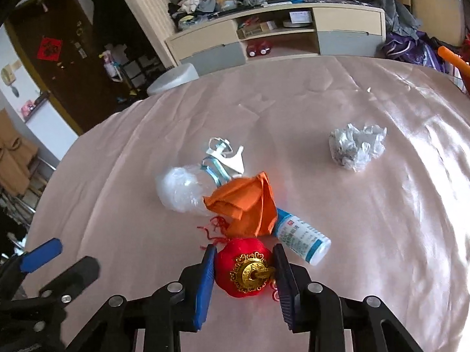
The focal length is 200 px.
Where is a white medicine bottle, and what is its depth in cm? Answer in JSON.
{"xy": [303, 238], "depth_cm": 11.2}
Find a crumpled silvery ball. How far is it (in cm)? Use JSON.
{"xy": [356, 146], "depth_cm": 12.5}
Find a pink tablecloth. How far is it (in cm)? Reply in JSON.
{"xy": [389, 247], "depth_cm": 10.6}
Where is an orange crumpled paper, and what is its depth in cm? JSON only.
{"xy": [246, 202], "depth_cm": 11.8}
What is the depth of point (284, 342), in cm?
9.7
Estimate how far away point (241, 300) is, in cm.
11.9
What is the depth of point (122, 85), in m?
1.583
